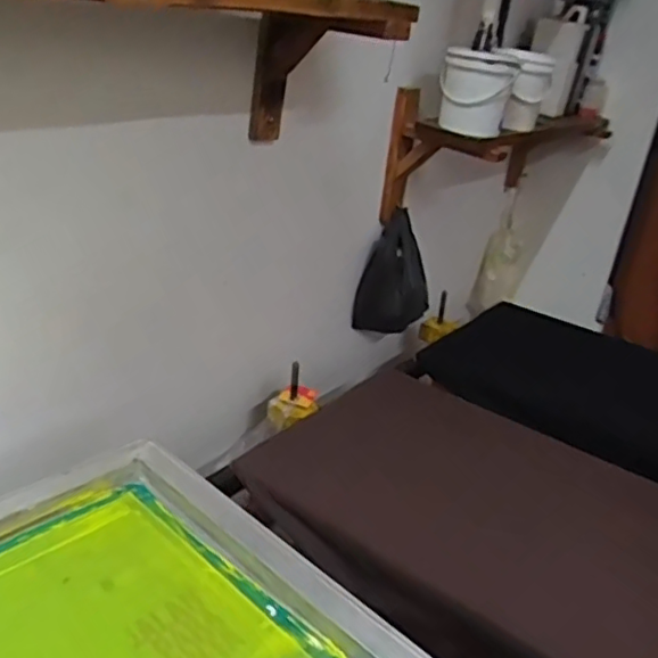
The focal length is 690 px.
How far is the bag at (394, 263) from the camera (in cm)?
136.1
